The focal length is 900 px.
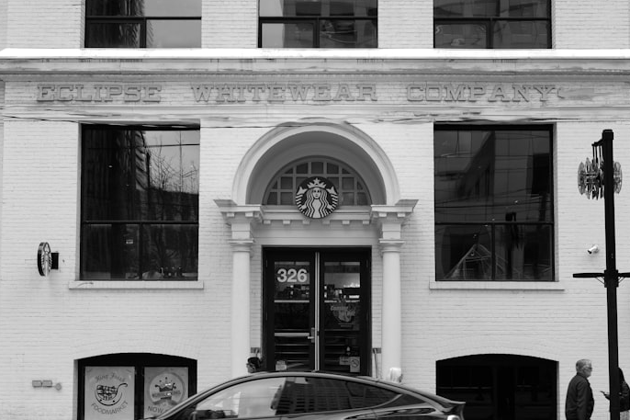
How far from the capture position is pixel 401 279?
15490 mm

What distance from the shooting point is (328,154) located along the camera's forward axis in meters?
16.5

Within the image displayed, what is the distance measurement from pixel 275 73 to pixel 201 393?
296 inches

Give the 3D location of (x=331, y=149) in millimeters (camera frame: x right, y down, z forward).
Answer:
(310, -1102, 16436)

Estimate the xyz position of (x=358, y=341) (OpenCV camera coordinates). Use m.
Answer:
(0.78, 2.36, 16.05)

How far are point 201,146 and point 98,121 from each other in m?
1.88

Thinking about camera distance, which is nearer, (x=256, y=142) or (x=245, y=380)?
(x=245, y=380)

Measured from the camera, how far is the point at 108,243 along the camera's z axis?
52.8 ft

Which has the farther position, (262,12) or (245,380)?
(262,12)

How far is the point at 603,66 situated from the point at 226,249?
286 inches

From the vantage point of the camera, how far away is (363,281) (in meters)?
16.2

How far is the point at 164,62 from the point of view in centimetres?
1589

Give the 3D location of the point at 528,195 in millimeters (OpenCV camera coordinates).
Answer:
(3812, -261, 16042)

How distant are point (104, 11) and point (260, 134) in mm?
3827

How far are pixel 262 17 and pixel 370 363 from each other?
21.6ft

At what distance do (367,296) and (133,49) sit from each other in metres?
6.15

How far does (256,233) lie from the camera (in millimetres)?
15935

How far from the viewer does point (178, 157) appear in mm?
16311

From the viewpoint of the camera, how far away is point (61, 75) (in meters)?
16.0

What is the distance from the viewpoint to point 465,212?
1598 cm
